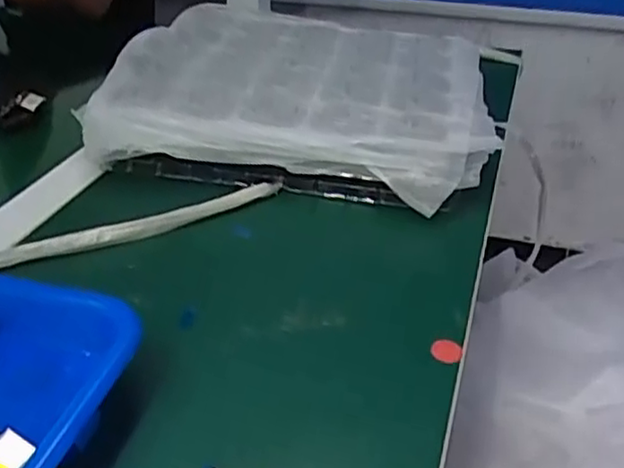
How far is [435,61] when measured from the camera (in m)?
0.544

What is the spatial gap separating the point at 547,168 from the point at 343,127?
0.721 m

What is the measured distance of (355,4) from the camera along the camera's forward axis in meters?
0.963

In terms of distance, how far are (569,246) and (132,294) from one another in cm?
98.1

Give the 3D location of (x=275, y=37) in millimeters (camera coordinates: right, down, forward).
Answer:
(-33, -177, 596)

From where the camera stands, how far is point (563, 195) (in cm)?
113.6

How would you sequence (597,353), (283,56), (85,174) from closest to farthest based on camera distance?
(85,174)
(283,56)
(597,353)

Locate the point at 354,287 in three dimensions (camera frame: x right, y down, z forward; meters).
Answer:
(0.027, 0.034, 0.435)

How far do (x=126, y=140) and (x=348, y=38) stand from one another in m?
0.229

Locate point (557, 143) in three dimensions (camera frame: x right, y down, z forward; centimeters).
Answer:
(38.3, -14.3, 105.6)

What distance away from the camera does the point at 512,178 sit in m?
1.112

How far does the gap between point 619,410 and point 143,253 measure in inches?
16.57

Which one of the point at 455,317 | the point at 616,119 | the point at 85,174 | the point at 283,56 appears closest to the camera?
the point at 455,317

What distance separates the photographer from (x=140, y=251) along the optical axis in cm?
43.2

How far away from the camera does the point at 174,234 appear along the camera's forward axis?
44.4 centimetres

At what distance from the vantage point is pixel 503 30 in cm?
90.9

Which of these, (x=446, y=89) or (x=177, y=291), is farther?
(x=446, y=89)

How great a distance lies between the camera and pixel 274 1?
103.7cm

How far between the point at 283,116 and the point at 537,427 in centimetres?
37.1

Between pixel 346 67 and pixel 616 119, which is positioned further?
pixel 616 119

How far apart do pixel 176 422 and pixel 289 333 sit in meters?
0.081

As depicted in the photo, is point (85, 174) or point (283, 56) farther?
point (283, 56)

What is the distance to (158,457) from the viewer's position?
37.6 centimetres
